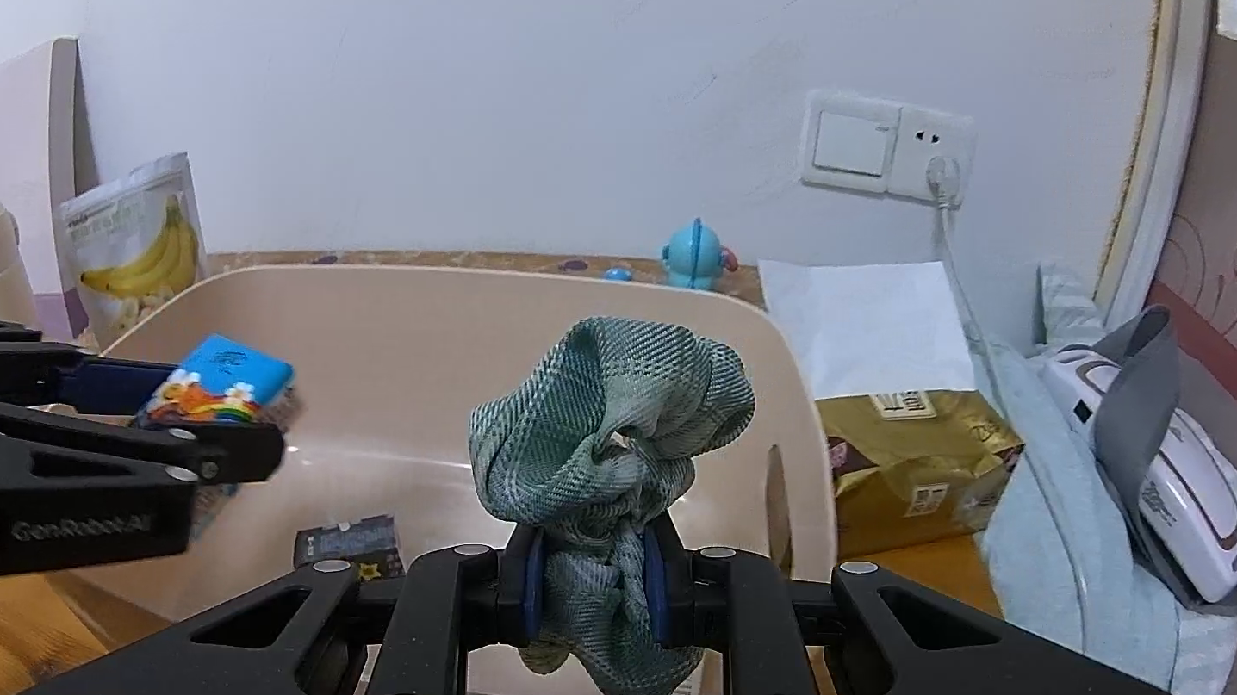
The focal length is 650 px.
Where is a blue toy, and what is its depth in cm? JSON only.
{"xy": [695, 258], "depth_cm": 49.8}
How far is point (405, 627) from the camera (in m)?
0.07
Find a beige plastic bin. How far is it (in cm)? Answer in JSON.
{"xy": [394, 356], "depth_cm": 32.3}
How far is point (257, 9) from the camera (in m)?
0.48
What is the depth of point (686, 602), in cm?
9.4
